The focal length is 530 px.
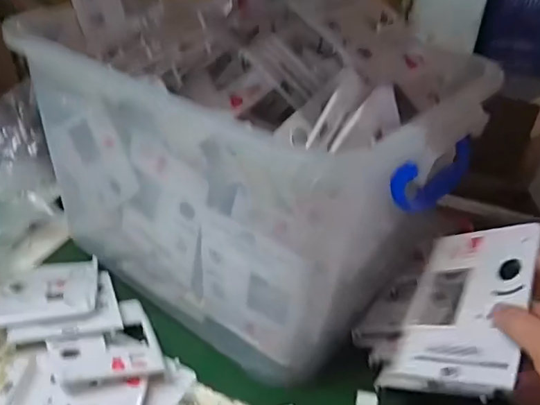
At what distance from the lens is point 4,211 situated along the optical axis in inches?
29.54

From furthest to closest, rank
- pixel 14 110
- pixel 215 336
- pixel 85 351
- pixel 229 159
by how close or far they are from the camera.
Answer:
1. pixel 14 110
2. pixel 215 336
3. pixel 85 351
4. pixel 229 159

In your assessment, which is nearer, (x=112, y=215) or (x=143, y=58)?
(x=143, y=58)

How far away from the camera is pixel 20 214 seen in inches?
30.20

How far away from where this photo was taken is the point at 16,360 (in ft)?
1.824

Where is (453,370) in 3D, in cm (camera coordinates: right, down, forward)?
(14.1, 12.9, 41.0)

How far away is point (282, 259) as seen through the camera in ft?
1.575

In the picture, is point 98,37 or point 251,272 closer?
point 251,272

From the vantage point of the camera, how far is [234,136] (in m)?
0.477

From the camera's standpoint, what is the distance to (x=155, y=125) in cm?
51.7

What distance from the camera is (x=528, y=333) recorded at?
0.371 metres

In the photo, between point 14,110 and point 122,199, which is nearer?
point 122,199

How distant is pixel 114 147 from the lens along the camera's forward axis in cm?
55.3

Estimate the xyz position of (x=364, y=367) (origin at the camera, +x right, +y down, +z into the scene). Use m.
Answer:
(0.105, 0.184, 0.595)

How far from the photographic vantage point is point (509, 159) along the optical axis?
200.6 cm

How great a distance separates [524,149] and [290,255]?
1.799 meters

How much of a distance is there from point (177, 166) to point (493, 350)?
319 mm

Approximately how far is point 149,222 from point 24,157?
30.3cm

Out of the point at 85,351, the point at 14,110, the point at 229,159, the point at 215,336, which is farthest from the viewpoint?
the point at 14,110

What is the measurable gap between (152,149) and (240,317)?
196 mm

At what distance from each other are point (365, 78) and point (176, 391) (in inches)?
14.75

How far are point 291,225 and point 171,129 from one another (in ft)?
0.498

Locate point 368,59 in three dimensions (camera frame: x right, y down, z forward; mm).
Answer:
(101, -147, 549)
